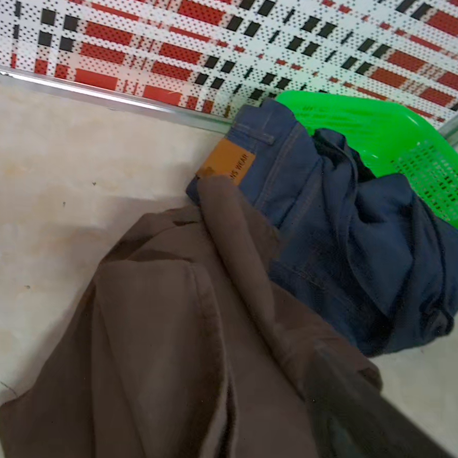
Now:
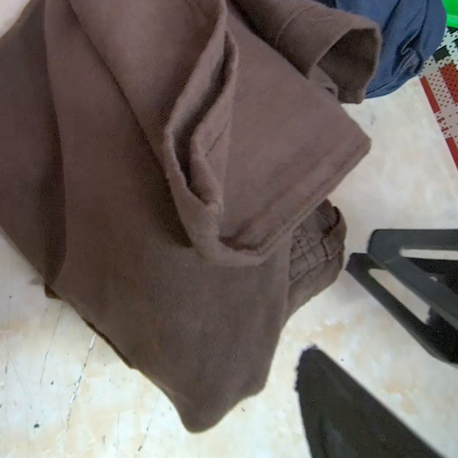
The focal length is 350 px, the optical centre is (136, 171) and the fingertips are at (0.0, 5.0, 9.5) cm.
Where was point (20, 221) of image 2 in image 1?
out of view
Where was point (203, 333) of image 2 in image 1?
out of view
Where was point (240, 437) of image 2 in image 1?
out of view
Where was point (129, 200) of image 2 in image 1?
out of view
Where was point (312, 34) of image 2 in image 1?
[310, 375]
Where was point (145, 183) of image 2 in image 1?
out of view
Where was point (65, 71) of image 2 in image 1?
[103, 396]
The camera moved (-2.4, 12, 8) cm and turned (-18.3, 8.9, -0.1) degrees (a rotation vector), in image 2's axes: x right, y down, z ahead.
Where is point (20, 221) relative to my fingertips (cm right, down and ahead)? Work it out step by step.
Same point in image 1: out of view, so can't triangulate
Depth ≈ 20.1 cm
Right of the camera ≈ -6.6 cm
Down from the camera ≈ 2.7 cm
From the fingertips = (right, down, depth) − fingertips = (-6.6, 2.7, 20.1) − (0.0, 5.0, 9.5) = (-6.6, -2.3, 10.6) cm
Between the fingers? no
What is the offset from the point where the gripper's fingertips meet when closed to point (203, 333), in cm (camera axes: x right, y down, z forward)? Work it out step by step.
Same point in image 1: out of view, so can't triangulate
Depth ≈ 15.3 cm
Right of the camera ≈ 2.9 cm
Down from the camera ≈ 6.7 cm
From the fingertips = (right, down, depth) − fingertips = (2.9, 6.7, 15.3) − (0.0, 5.0, 9.5) = (2.9, 1.7, 5.8) cm
Between the fingers? no
